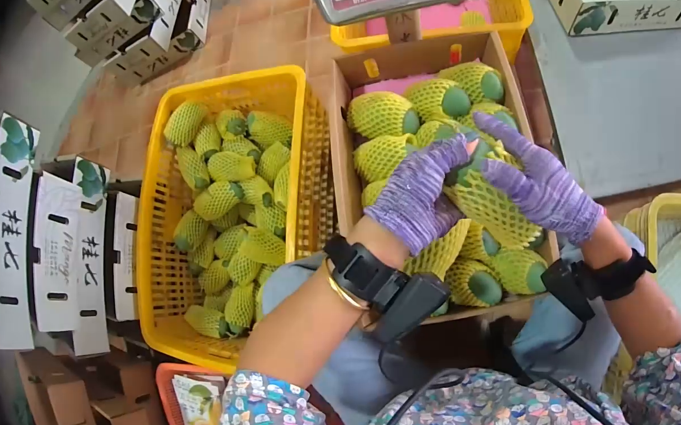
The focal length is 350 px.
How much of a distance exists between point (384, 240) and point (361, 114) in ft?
0.975

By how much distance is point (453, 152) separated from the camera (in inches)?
10.34

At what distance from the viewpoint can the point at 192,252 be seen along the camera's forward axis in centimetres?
82.6

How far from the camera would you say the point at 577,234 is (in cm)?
24.1

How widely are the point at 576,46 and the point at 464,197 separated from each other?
59.2cm

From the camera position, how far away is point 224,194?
792 millimetres

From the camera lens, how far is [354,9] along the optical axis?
40.5 cm

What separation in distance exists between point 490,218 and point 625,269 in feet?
0.446

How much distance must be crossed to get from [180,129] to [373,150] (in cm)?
51.0

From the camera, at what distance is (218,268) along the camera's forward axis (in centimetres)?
84.6

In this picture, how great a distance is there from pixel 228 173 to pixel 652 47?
1.066 metres

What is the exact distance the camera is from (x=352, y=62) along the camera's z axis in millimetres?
538

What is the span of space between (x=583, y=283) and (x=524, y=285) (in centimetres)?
13.7

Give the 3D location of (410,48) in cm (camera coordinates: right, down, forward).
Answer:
(10.5, -27.1, 52.0)

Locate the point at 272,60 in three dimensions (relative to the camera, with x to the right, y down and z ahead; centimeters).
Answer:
(-24.7, -47.8, 105.1)

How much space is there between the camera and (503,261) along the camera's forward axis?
422 millimetres

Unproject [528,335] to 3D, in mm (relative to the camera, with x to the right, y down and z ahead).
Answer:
(264, 194, 440)

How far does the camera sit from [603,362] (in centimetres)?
34.0
